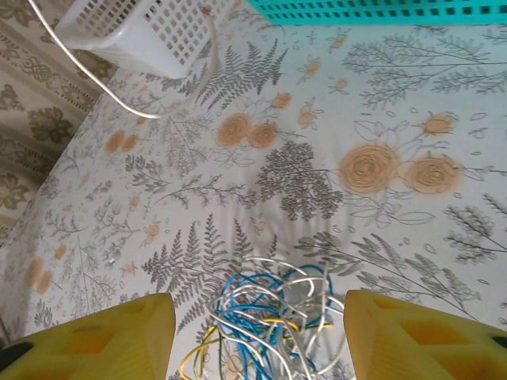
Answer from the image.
Tell me the horizontal and vertical moves to align the end effector with the teal basket @ (x=360, y=12). Give it in millimeters. Just the number. Use signs: + is right and down.
Answer: [+89, -98]
The white basket @ (x=157, y=37): still ahead of the fingertips after they advance 200 mm in the direction they face? Return a boolean.
Answer: true
What is the projected distance from the fingertips to the teal basket @ (x=360, y=12) along the approach direction (millimeters)? Just the number.
Answer: 229
how far is the floral table cloth @ (x=344, y=148) in front of gripper along the direction its pointing
Give it in millimeters. Just the number.
Answer: 160
How far to the left or right of where the gripper is pointing is the floral table cloth @ (x=344, y=148) (millimeters)? Just the number. Positive means right.
Answer: +68
need to line the fingers up with the white basket @ (x=157, y=37), which way, left or right?
Answer: left
